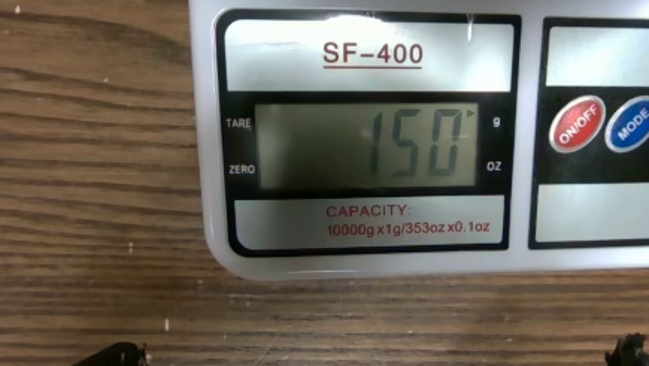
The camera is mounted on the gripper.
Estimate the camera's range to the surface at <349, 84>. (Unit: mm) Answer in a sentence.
From the viewpoint of this photo, the surface at <349, 84> is 111 mm away.
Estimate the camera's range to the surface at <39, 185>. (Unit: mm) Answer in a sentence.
From the viewpoint of this photo, the surface at <39, 185> is 134 mm away.
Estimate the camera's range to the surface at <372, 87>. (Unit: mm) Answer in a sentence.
From the viewpoint of this photo, the surface at <372, 87> is 111 mm away.
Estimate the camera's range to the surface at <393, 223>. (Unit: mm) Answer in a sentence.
From the viewpoint of this photo, the surface at <393, 223> is 116 mm away.
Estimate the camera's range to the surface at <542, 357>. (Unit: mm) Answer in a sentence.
From the viewpoint of this photo, the surface at <542, 357> is 133 mm away.
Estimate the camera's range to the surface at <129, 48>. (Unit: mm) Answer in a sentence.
From the viewpoint of this photo, the surface at <129, 48> is 132 mm away.
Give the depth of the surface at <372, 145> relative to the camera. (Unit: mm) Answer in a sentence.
The camera depth at the surface at <372, 145> is 113 mm.
